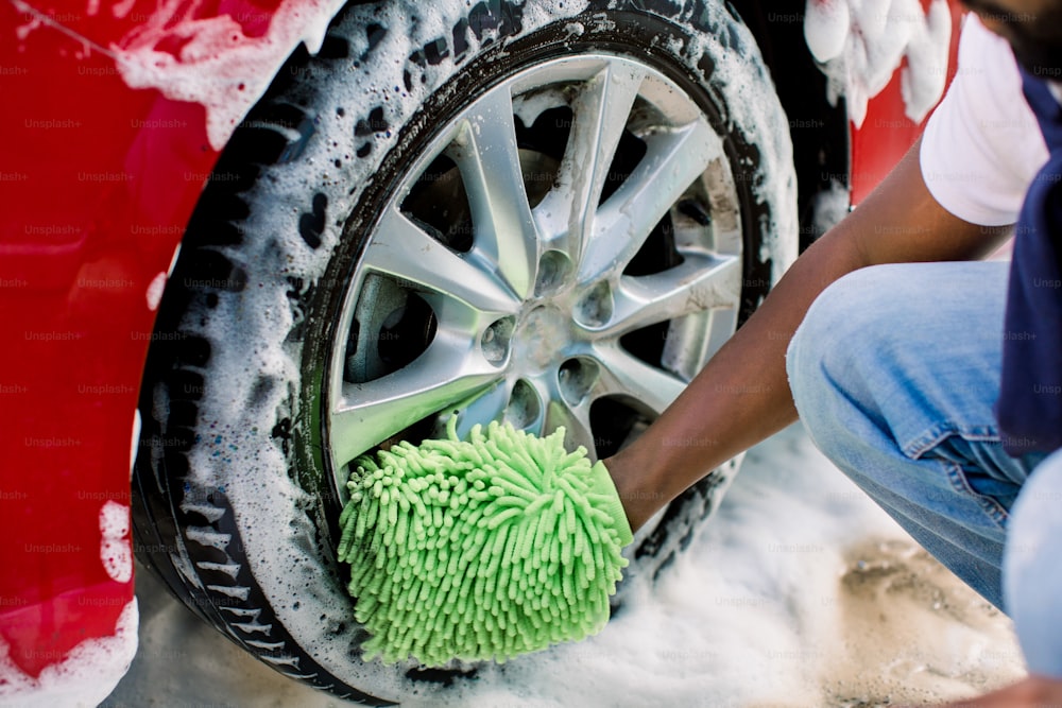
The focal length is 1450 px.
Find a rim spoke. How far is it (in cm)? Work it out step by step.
Location: (497, 190)
Edge pixels: (482, 99), (520, 298)
Apparent size = √((520 - 482)² + (298 - 99)²) = 203 px
True size ≈ 16.6 cm
Depth = focal length × true size / apparent size = 1450 × 16.6 / 203 = 118.6 cm
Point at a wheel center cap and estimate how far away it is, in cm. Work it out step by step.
Location: (541, 338)
Edge pixels: (524, 369), (558, 309)
Apparent size = √((558 - 524)² + (369 - 309)²) = 69 px
True size ≈ 6.2 cm
Depth = focal length × true size / apparent size = 1450 × 6.2 / 69 = 130.3 cm
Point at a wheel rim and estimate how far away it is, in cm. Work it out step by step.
Location: (544, 266)
Edge pixels: (327, 445), (709, 126)
Apparent size = √((709 - 327)² + (445 - 126)²) = 498 px
True size ≈ 43.4 cm
Depth = focal length × true size / apparent size = 1450 × 43.4 / 498 = 126.4 cm
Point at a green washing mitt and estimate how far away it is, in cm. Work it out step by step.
Location: (481, 547)
Edge pixels: (341, 559), (628, 528)
Apparent size = √((628 - 341)² + (559 - 528)²) = 289 px
True size ≈ 23.1 cm
Depth = focal length × true size / apparent size = 1450 × 23.1 / 289 = 115.9 cm
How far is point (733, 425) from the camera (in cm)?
119.6
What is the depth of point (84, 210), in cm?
94.5
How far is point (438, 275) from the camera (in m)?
1.167
